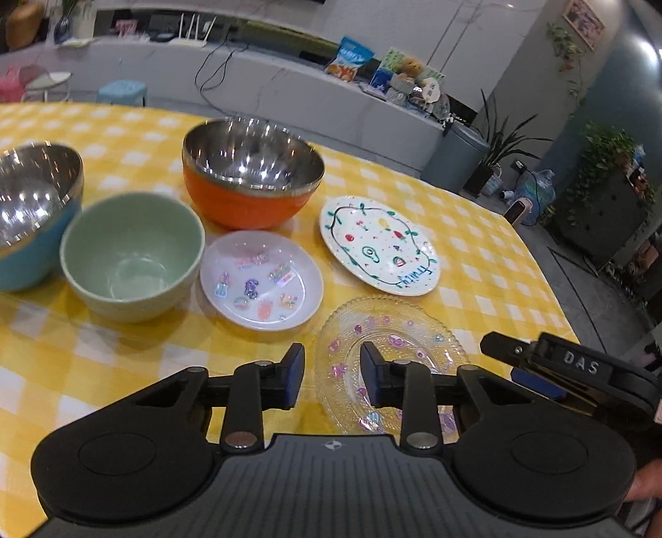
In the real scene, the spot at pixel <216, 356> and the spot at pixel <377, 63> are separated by 1.72 meters, point to point.
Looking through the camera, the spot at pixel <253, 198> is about 0.20 meters away.
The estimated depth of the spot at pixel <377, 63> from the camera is 1.38 meters.
